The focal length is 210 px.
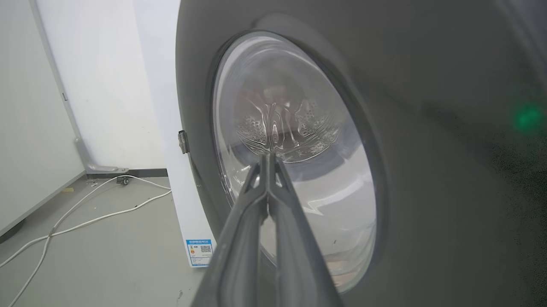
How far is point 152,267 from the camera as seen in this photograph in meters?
0.658

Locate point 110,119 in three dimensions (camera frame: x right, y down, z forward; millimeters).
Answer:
(-779, -138, 1001)

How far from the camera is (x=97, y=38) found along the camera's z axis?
85.3 cm

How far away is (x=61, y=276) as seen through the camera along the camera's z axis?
0.619 metres

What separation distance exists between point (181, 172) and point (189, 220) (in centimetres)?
14.7

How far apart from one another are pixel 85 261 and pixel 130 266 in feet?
0.553

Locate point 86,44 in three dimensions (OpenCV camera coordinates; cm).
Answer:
(-78.9, -44.0, 86.0)

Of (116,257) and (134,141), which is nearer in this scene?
(116,257)

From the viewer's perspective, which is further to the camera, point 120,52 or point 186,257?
point 120,52

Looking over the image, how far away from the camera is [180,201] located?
51.9 centimetres

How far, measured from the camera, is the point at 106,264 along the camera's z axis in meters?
0.664

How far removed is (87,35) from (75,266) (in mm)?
894

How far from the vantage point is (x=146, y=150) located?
108.5 cm

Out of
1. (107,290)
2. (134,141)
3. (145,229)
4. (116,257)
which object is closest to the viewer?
(107,290)

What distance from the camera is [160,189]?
103.4cm

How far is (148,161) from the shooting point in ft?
3.644

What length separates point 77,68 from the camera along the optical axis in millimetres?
896

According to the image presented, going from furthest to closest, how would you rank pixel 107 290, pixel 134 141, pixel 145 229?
pixel 134 141 > pixel 145 229 > pixel 107 290

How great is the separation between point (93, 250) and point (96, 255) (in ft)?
0.100

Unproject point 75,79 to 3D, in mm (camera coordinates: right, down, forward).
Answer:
(-887, -310, 914)

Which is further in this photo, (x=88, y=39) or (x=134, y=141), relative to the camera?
(x=134, y=141)

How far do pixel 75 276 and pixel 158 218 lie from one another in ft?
0.986

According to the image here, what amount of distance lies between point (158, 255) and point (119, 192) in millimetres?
502
